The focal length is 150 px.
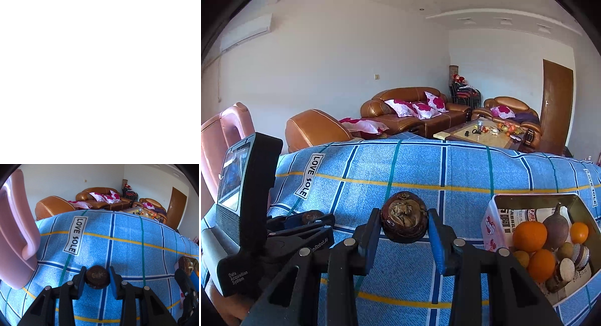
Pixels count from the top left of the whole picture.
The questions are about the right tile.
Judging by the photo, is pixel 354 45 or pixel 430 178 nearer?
pixel 430 178

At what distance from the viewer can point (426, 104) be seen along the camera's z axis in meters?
2.418

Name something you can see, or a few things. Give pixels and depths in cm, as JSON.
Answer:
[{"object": "box", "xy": [491, 221], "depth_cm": 14.6}]

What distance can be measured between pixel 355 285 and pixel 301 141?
41.23 inches

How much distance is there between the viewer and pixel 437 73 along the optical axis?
3172 millimetres

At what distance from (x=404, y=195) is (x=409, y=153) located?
0.137 meters

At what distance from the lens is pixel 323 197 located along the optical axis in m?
0.222

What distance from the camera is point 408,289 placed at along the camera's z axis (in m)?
0.119

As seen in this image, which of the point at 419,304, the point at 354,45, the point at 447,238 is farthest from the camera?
the point at 354,45

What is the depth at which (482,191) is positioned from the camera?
20.5cm

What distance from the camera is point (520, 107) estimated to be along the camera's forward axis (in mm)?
2423

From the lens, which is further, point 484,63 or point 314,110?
point 484,63

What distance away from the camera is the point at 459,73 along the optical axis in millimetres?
3409

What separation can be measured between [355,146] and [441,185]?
0.554 ft

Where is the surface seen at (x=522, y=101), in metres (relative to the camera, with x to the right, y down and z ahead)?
(2.719, -1.611, 2.430)

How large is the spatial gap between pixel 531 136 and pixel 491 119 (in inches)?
34.33

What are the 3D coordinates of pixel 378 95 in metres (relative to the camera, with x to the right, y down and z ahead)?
(-0.395, -1.263, 2.280)

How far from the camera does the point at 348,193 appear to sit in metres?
0.225
